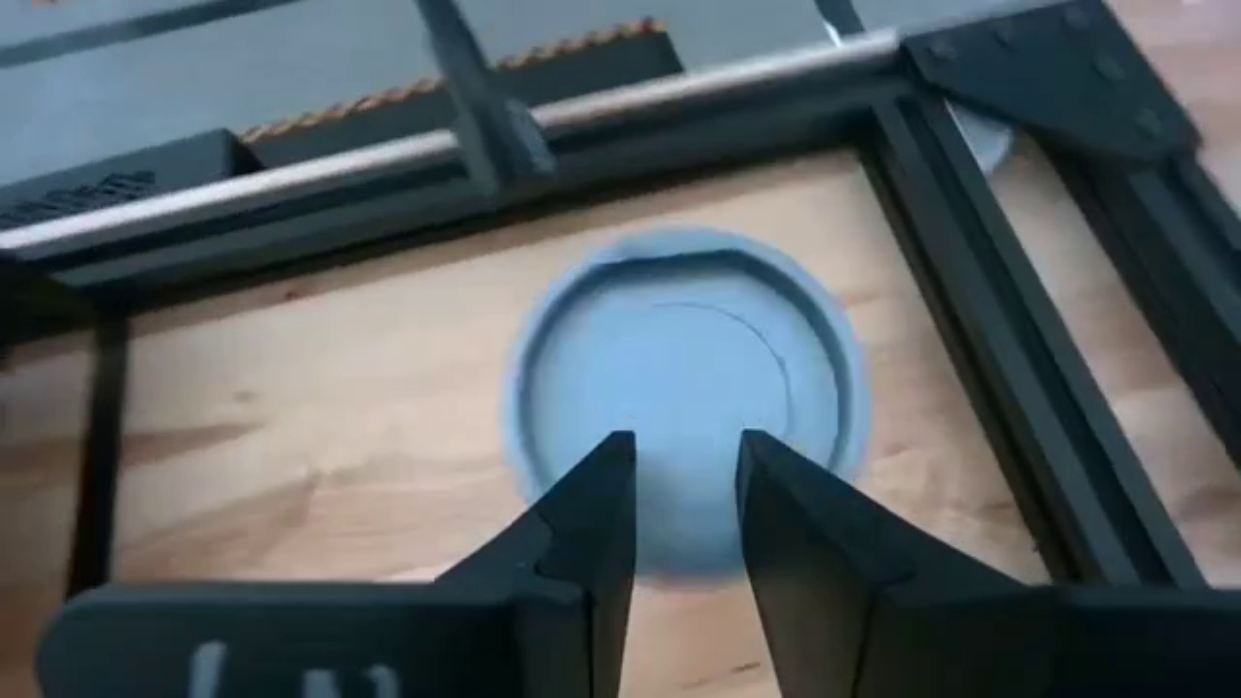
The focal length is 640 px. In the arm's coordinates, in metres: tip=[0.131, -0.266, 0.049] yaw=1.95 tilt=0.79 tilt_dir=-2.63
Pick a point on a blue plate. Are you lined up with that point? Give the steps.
Blue plate: pixel (679, 369)
Going straight down, the gripper lands at: (695, 481)
Error right in the image ≈ -0.002 m
Error up in the image ≈ 0.024 m
Image right, in the arm's axes = (cos(yaw), sin(yaw)) = (cos(1.95), sin(1.95)) = (-0.370, 0.929)
Image up, in the arm's axes = (-sin(yaw), cos(yaw)) = (-0.929, -0.370)
Move = error right × image right + error up × image up = -0.002 × (-0.370, 0.929) + 0.024 × (-0.929, -0.370) = (-0.022, -0.011) m
New position = tip + move = (0.131, -0.266) + (-0.022, -0.011) = (0.109, -0.277) m
Length of the move = √((-0.022)² + (-0.011)²) = 0.025 m
Lined up (within 0.02 m)? 0.025 ≥ 0.02, so no
